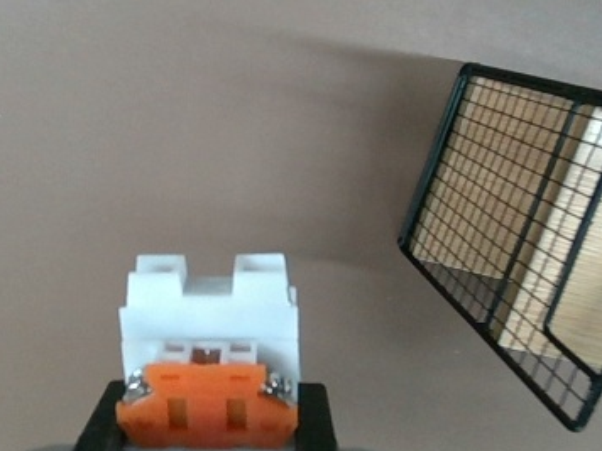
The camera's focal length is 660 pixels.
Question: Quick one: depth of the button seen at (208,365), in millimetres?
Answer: 135 millimetres

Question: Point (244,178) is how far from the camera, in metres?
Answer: 0.510 metres

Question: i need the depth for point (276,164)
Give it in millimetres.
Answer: 511 millimetres

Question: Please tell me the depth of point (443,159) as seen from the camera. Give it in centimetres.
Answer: 52.2 centimetres

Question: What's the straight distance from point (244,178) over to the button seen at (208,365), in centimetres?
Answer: 38.2 centimetres

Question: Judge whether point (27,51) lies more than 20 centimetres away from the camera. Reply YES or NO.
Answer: YES

